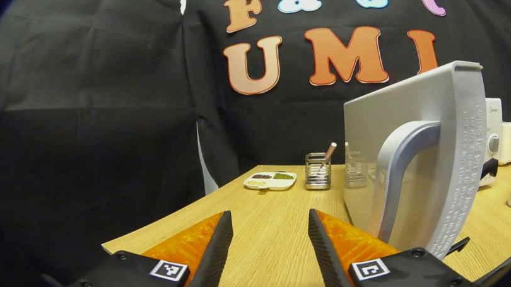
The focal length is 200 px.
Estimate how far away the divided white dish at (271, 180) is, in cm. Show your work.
Real size ≈ 16.6 cm
Opposite edges: (244, 181), (296, 181)
Size in the image = 296 - 244 = 52 px
Depth = focal length × real size / size in the image = 200 × 16.6 / 52 = 63.8 cm
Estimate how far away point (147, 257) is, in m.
0.066
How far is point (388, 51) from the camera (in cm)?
73.7
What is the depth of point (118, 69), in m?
0.616
